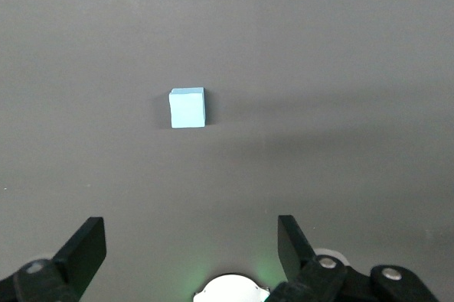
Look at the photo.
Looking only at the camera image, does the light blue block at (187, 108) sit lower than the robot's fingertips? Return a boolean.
false

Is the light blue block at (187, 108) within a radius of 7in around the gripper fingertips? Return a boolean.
false

